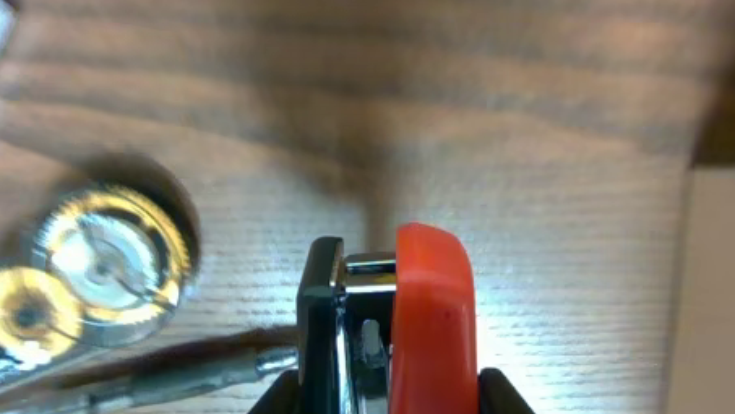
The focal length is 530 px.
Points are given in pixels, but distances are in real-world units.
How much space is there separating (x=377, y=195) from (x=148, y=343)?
0.087 metres

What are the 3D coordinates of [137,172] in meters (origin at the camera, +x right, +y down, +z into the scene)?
(-0.067, -0.010, 0.155)

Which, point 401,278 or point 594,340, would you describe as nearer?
point 401,278

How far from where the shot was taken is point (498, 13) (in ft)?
0.470

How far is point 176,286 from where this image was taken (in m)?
0.155

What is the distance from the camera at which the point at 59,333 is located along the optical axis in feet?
0.509

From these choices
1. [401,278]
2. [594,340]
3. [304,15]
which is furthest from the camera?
[594,340]

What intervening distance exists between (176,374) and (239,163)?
6.8cm

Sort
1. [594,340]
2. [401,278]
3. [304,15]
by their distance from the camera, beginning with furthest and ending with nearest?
[594,340]
[304,15]
[401,278]

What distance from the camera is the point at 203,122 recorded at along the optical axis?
15.2 cm

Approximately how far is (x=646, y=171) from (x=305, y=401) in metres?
0.125

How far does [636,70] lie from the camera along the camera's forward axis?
0.480 feet

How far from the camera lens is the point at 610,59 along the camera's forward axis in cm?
14.6

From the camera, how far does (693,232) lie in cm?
15.7

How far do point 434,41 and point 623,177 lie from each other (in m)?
0.069

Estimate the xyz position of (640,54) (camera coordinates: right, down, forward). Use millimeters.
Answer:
(77, -43, 145)

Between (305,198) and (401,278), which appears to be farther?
(305,198)

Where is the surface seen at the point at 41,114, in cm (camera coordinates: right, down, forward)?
(-9.2, -2.6, 15.2)

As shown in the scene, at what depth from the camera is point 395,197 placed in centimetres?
15.6

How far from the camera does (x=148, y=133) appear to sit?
153 millimetres

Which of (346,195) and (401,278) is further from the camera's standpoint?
(346,195)
